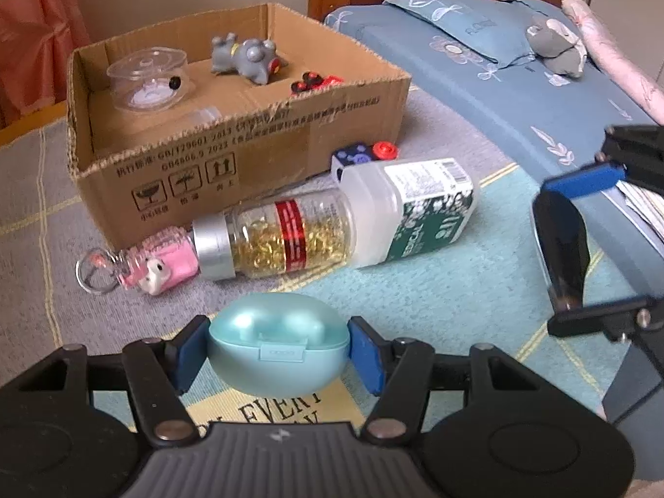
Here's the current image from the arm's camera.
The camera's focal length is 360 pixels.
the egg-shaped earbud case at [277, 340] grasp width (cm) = 5.4
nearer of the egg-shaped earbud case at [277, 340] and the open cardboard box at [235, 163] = egg-shaped earbud case
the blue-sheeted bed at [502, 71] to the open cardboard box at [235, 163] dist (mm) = 832
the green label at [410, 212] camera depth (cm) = 19.2
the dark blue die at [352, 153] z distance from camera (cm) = 26.3
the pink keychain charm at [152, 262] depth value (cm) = 20.2
